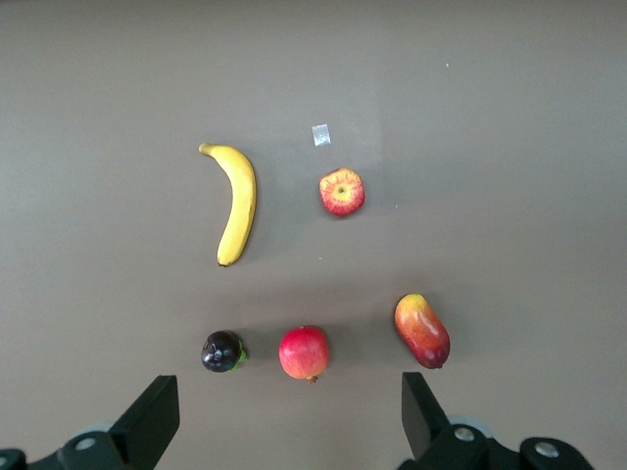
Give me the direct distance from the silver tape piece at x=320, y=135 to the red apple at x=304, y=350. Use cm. 32.4
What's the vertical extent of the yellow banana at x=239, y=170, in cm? 3.0
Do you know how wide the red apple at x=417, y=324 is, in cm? 6.0
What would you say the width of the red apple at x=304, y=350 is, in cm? 7.2
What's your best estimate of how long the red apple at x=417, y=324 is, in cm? 11.0
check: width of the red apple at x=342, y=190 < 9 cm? yes
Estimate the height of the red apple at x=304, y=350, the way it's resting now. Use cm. 6.5
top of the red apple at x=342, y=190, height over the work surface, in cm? 5.8
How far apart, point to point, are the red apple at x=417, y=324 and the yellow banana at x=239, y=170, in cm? 34.9
